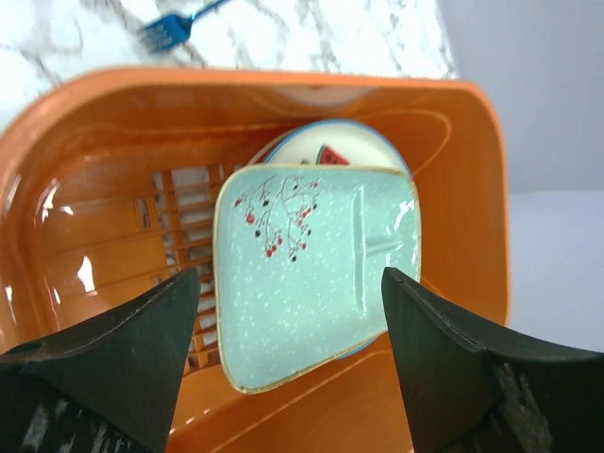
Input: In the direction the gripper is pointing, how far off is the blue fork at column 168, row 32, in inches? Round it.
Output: About 10 in.
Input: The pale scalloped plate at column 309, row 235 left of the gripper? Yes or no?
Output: No.
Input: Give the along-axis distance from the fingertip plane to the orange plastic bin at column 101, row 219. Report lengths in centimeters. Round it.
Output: About 10 cm.
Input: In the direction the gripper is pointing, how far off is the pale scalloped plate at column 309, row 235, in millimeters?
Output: About 88 mm.
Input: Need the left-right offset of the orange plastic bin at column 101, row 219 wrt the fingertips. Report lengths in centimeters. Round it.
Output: 14 cm to the left.
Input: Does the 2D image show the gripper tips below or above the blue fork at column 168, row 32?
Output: Below.
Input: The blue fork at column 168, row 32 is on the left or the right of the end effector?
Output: Left.
